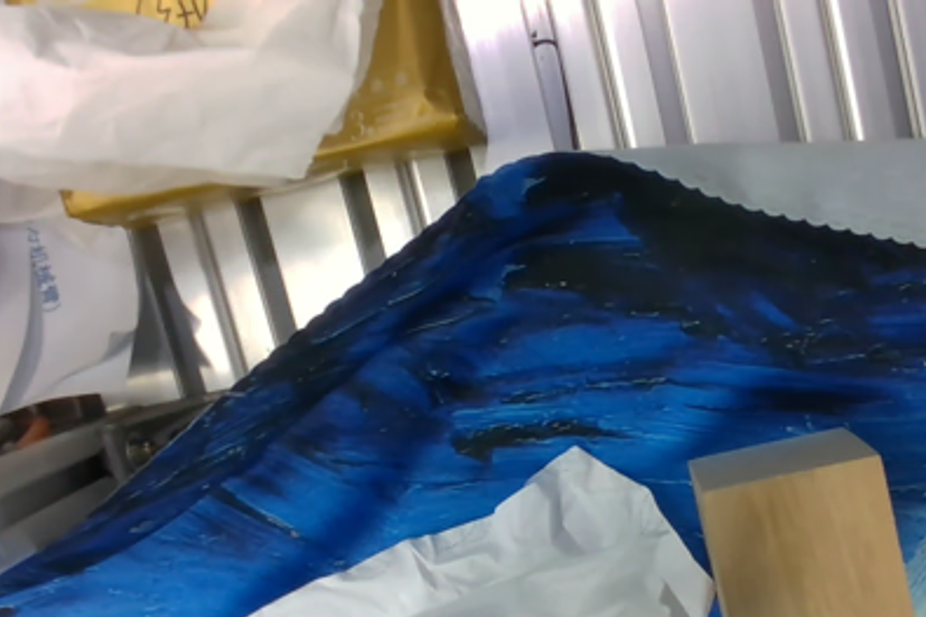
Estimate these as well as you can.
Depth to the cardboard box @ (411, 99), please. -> 13.0 inches
